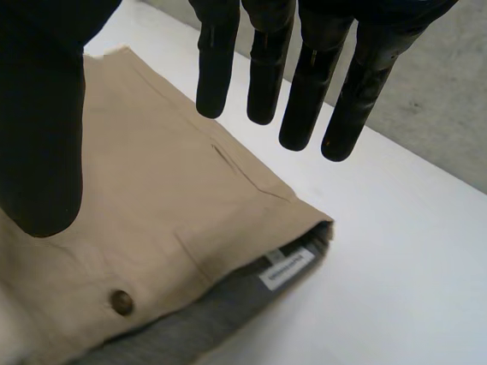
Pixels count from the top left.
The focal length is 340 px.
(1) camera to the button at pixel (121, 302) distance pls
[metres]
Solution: 0.247 m
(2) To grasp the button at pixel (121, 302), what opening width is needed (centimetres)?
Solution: 2.0 cm
